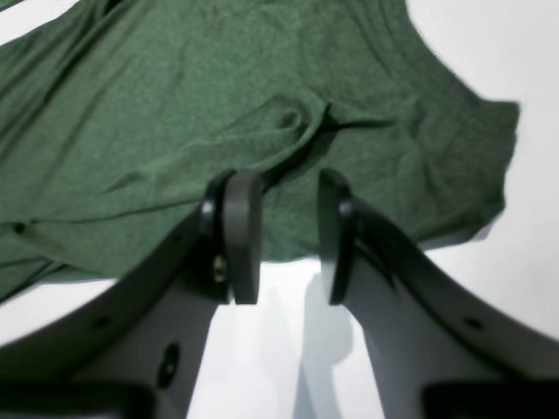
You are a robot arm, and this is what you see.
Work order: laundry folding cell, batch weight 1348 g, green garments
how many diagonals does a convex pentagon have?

A convex pentagon has five diagonals.

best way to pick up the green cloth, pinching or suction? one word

Pinching

What's the distance from my viewpoint to the T-shirt @ x=166, y=116?

Looks like 289 mm.

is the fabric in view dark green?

Yes, the fabric is dark green.

What's the as-the-crow-flies distance from the point at x=497, y=270 to the T-shirt @ x=166, y=116?

My estimate is 277 mm.

Is the point at x=229, y=129 nearer to the camera than the point at x=172, y=36, or the other way round?

It's the point at x=229, y=129.

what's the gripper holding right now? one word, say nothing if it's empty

Nothing

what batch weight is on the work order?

The batch weight is 1348 g.

